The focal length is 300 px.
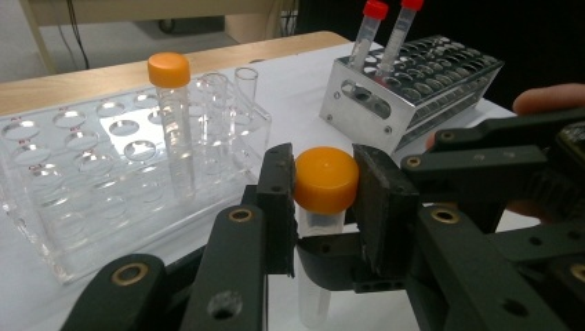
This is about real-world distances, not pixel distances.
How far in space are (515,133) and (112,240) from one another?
238 millimetres

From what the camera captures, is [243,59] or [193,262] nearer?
[193,262]

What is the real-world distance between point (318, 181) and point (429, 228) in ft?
0.124

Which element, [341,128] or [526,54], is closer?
[341,128]

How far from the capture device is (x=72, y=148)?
17.0 cm

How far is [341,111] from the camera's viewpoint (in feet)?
1.108

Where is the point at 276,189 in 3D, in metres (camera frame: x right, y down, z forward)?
(-0.004, 0.006, 0.081)

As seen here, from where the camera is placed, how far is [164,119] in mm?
173

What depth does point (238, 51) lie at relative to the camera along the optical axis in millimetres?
508

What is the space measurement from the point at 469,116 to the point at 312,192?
42.8cm

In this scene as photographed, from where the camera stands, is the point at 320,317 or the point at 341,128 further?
the point at 341,128

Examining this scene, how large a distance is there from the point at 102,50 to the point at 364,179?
2.153 meters

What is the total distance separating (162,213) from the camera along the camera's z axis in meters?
0.212

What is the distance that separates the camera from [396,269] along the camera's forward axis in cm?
8.0

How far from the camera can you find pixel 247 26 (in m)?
2.029

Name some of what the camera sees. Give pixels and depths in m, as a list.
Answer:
- orange cap (327, 179): 0.096 m

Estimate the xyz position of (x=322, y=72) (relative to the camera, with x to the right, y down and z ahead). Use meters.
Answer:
(0.046, -0.142, 0.456)

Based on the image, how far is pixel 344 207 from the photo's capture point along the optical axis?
0.099 meters
